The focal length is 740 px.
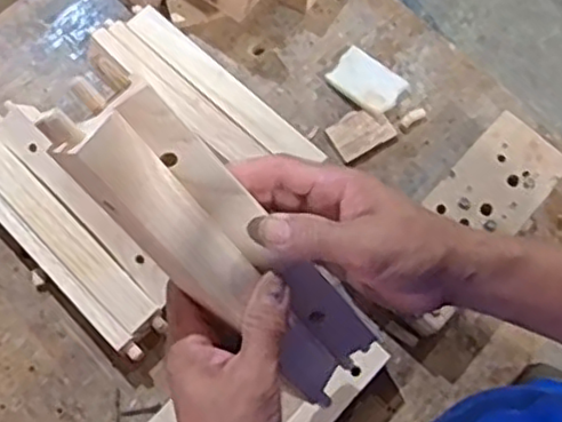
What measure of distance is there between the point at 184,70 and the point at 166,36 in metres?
0.044

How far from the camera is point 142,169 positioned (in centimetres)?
41.2

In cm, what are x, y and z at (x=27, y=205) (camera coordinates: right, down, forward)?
(-23.9, -0.7, 69.9)

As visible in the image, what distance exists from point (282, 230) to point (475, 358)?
0.334m

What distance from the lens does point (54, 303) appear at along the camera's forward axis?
711 mm

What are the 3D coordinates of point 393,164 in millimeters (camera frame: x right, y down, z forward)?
(115, -50, 765)

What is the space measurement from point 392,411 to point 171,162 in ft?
1.236

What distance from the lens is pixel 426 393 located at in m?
0.701

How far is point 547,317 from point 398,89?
362 mm

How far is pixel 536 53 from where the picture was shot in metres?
1.706

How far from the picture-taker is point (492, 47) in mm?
1702

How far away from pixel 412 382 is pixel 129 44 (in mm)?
427

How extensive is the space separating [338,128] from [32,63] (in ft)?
1.084

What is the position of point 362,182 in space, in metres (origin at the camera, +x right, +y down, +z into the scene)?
(0.051, -0.019, 0.470)

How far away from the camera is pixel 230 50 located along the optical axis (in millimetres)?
793

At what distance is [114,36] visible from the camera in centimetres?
74.7

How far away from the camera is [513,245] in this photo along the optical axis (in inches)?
18.28

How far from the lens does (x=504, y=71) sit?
5.546ft
